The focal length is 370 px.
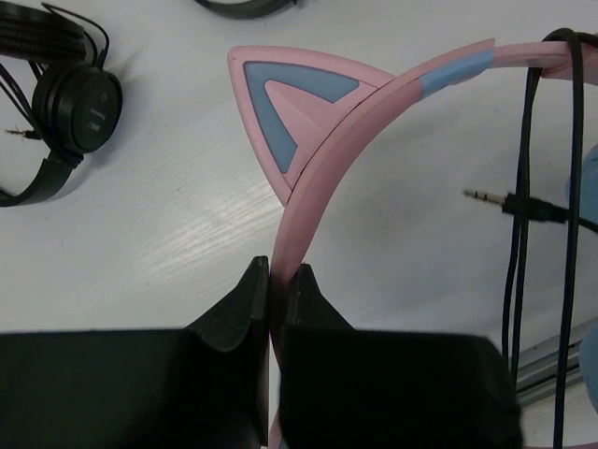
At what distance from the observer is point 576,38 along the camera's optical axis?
113 mm

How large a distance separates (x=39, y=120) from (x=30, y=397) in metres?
0.287

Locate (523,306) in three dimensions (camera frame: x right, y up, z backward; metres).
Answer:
(0.193, -0.067, -0.312)

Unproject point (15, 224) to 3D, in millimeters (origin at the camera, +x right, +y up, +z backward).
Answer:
(-257, 4, -329)

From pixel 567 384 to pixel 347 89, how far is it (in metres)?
0.343

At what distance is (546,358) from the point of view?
31.6 centimetres

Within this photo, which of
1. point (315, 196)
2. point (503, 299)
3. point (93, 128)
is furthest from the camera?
point (503, 299)

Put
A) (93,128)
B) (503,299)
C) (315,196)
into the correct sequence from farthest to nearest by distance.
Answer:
(503,299)
(93,128)
(315,196)

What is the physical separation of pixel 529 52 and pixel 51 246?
1.223ft

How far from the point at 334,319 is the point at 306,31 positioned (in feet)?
0.923

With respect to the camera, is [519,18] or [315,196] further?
[519,18]

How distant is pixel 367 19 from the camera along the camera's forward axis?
0.297 m

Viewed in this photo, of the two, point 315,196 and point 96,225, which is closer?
point 315,196

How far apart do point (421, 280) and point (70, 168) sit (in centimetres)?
30.5

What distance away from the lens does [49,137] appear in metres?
0.261

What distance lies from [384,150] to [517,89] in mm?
117

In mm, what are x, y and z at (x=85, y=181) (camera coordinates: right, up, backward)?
(-189, 41, -322)

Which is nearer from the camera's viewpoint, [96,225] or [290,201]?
[290,201]

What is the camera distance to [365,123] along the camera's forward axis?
114 mm

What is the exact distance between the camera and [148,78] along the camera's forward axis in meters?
0.311

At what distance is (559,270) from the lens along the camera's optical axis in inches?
12.15

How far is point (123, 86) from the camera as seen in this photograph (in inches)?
12.30

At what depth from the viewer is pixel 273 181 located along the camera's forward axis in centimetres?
12.3
